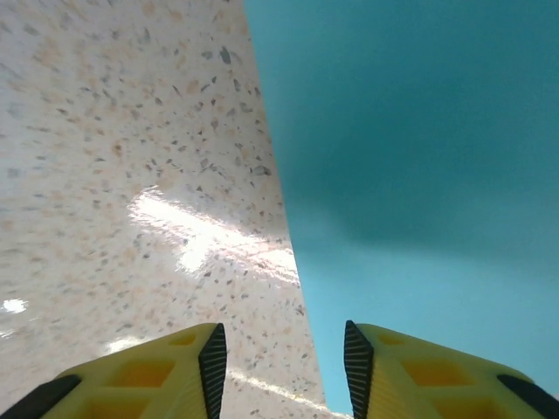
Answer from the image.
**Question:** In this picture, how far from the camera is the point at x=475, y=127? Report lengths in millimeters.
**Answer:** 106 mm

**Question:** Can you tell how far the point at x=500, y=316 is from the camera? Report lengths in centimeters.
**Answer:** 12.6 cm

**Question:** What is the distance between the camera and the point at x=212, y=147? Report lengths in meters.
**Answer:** 0.119 m

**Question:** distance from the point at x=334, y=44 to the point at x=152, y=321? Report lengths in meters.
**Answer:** 0.130 m

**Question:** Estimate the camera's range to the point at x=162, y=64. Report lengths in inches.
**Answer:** 4.4 in

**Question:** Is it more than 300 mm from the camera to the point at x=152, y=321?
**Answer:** no

